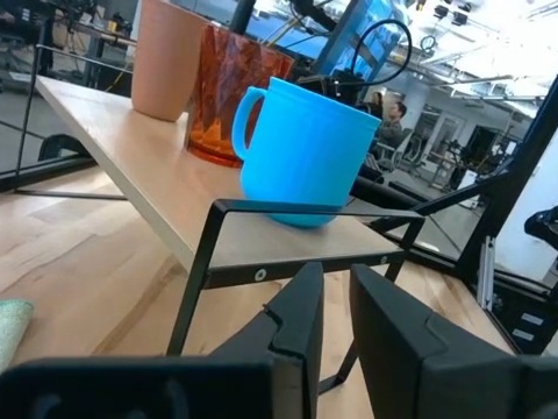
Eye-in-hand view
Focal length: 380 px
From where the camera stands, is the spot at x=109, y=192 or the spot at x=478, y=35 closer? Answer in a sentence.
In this photo, of the spot at x=109, y=192 and the spot at x=478, y=35, the one closer to the camera is the spot at x=109, y=192.
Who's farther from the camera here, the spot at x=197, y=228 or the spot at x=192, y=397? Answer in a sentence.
For the spot at x=197, y=228 versus the spot at x=192, y=397, the deeper object is the spot at x=197, y=228.
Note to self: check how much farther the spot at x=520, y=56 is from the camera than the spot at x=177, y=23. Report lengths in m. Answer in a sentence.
Seen from the camera, the spot at x=520, y=56 lies further off than the spot at x=177, y=23 by about 3.824m.
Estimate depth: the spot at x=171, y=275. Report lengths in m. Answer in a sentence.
The z-distance from the camera to the spot at x=171, y=275 is 0.452m.
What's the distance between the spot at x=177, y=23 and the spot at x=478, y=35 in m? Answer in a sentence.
Measured point to point, the spot at x=177, y=23 and the spot at x=478, y=35 are 5.060m apart.
